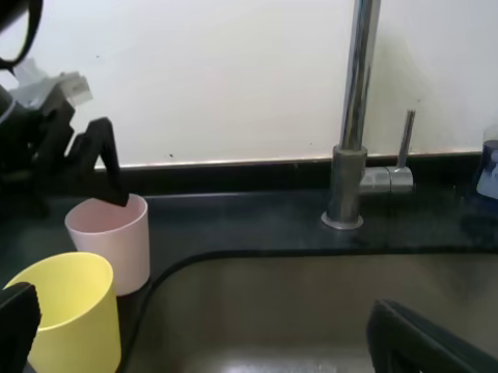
Determine if the end effector, advanced 0.2 m along its pointing direction, would still be short of the faucet at (355,115). True or false?
True.
Relative to my gripper, is the faucet at (355,115) on the left or the right? Reply in plain English.
Horizontally, the faucet at (355,115) is offset from the gripper to the right.
